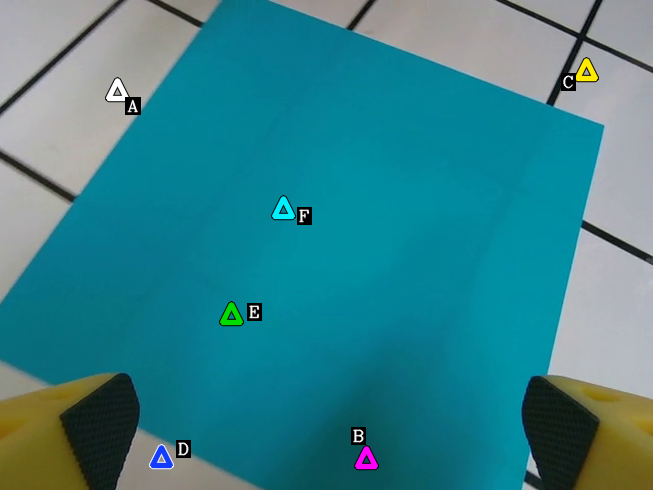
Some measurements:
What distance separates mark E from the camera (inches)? 5.7 inches or so.
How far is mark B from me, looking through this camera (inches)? Close to 5.2 inches.
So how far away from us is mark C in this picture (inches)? 7.7 inches from the camera.
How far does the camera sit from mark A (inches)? 6.9 inches from the camera.
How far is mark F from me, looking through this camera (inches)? Approximately 6.3 inches.
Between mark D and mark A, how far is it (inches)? About 5.9 inches apart.
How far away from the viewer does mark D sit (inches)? That's 5.1 inches.
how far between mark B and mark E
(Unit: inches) ~2.6 inches
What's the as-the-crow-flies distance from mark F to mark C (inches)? I get 6.5 inches.
